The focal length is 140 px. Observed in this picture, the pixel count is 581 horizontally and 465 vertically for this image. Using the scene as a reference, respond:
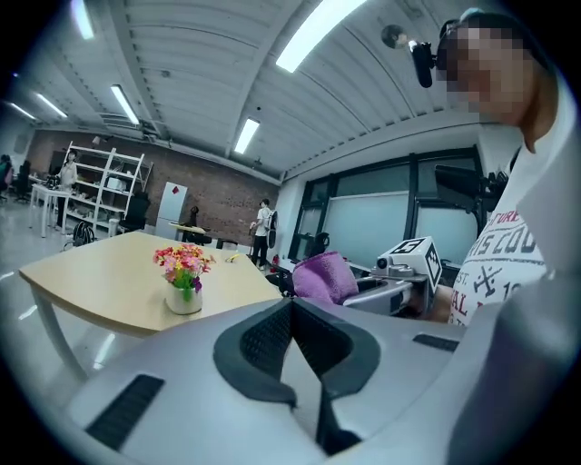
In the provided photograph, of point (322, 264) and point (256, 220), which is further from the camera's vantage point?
point (256, 220)

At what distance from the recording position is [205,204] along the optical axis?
352.6 centimetres

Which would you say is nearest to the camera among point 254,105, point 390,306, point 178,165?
point 390,306

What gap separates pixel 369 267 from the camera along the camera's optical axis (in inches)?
77.33

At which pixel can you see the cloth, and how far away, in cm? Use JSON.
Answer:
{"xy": [322, 278], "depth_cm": 14.9}

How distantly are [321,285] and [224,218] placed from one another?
4.234m

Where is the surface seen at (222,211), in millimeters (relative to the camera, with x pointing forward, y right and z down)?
(3797, -2014, -609)

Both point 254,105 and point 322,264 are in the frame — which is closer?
point 322,264

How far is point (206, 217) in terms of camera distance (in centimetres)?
357.4

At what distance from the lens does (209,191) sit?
3.530 metres

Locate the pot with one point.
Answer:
[182, 300]

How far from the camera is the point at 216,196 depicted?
3654mm

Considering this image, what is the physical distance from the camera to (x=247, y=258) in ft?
3.731

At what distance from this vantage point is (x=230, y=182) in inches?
149.55

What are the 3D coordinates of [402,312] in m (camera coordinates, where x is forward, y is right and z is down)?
(0.143, 0.155, 0.113)

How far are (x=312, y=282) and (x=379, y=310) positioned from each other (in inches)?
3.24

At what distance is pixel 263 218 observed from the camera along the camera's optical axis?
3.410 metres

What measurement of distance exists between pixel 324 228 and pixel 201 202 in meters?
3.410

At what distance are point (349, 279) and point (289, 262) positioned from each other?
3296 mm
